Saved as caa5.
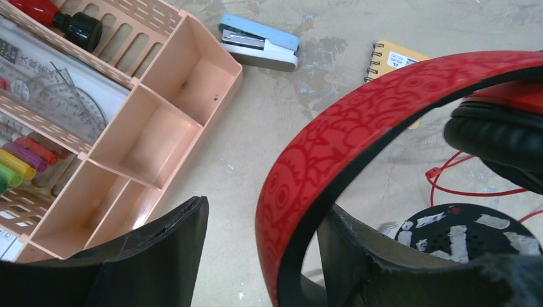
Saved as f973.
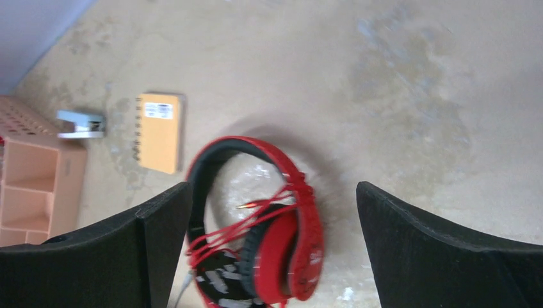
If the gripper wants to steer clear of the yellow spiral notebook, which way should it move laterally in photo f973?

Right.

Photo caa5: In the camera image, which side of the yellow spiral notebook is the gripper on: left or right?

Left.

